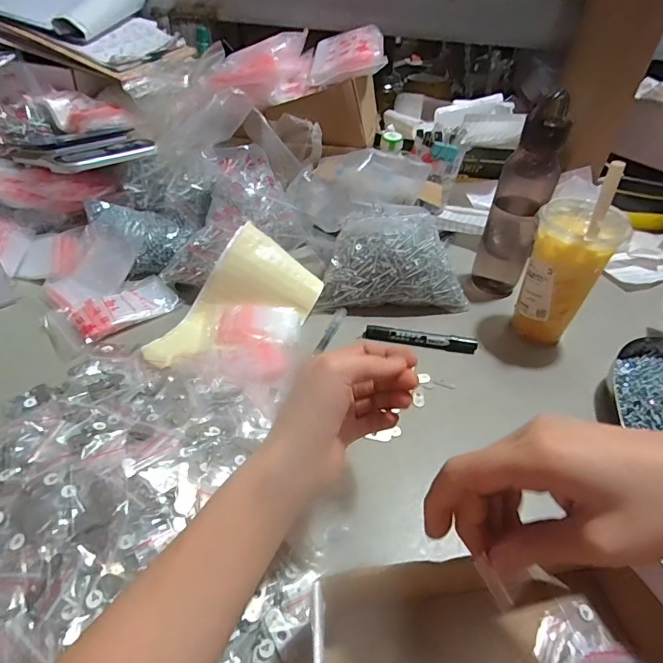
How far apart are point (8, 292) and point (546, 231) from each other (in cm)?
62.2

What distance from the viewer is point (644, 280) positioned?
66.5 centimetres

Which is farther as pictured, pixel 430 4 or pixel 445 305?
pixel 430 4

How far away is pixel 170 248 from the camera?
0.60 m

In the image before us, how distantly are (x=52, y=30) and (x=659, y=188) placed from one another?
101.9 centimetres

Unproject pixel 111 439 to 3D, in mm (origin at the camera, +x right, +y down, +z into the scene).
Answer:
(-180, 88, 362)

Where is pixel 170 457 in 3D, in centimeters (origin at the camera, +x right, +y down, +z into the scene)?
(-13.0, 10.1, 35.5)

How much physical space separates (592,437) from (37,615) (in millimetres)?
348

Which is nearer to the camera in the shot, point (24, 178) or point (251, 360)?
point (251, 360)

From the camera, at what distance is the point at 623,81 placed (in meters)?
0.72

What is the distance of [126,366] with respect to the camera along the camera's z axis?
17.97 inches

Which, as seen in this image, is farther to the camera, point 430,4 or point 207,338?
point 430,4

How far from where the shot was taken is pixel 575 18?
77.3 centimetres

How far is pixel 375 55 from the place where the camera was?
25.62 inches

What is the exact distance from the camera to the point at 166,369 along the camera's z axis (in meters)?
0.46

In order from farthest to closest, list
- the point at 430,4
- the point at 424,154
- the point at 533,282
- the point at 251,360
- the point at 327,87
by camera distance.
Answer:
the point at 430,4, the point at 424,154, the point at 327,87, the point at 533,282, the point at 251,360

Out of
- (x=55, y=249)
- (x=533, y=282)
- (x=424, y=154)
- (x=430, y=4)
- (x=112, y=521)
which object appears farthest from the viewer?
(x=430, y=4)

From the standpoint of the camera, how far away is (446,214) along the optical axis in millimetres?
835

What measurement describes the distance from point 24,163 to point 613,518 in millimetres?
784

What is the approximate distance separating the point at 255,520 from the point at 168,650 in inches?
2.96

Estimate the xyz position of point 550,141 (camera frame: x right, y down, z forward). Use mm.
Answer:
(256, -223, 516)

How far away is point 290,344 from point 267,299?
0.239ft

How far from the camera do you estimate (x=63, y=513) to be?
0.32 m
